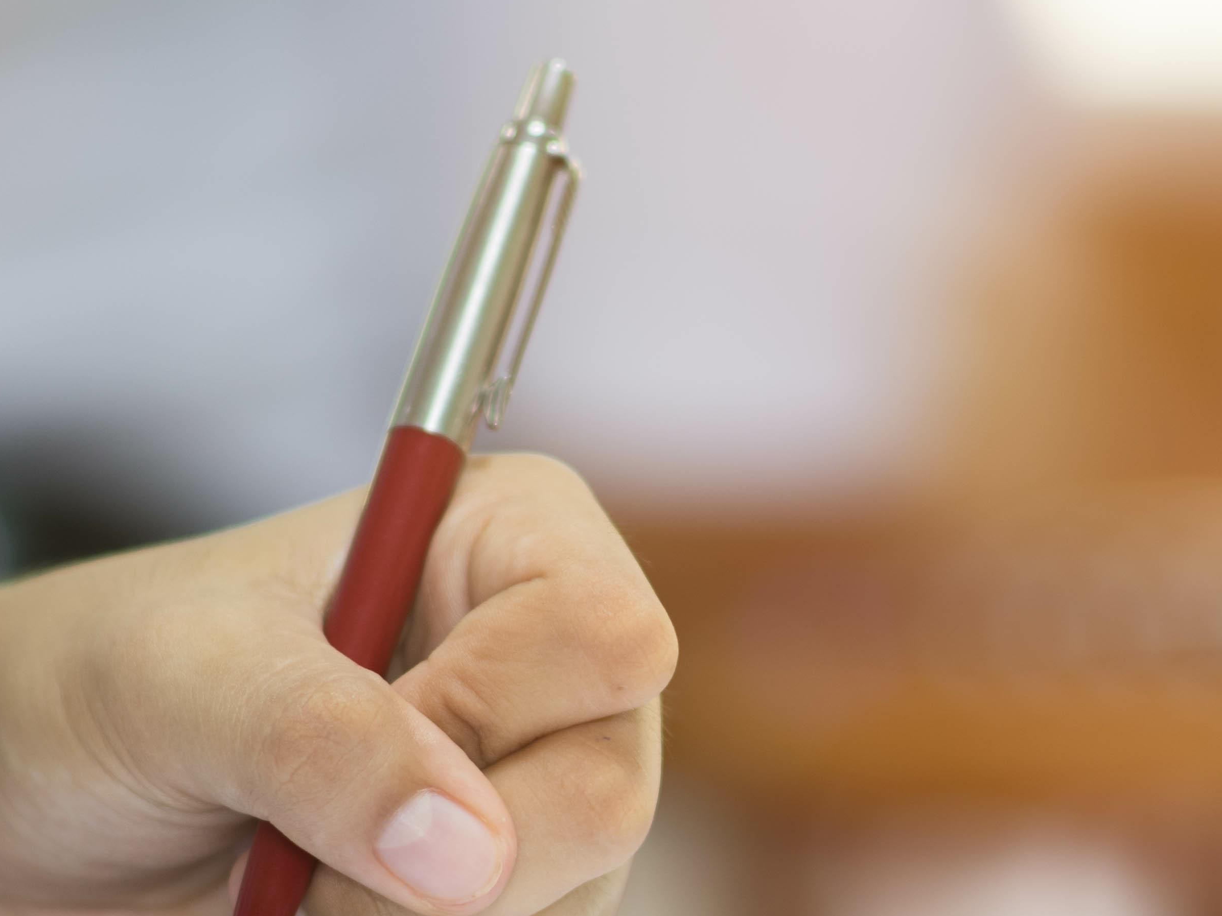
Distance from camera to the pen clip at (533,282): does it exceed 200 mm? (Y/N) Y
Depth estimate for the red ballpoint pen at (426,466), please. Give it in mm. roughly 484 mm
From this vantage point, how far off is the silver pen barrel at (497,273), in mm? roughly 503 mm
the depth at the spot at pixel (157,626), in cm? roughly 46.4 cm
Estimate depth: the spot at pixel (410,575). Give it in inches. roughly 19.0 in
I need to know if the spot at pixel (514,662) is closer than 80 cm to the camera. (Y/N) Y
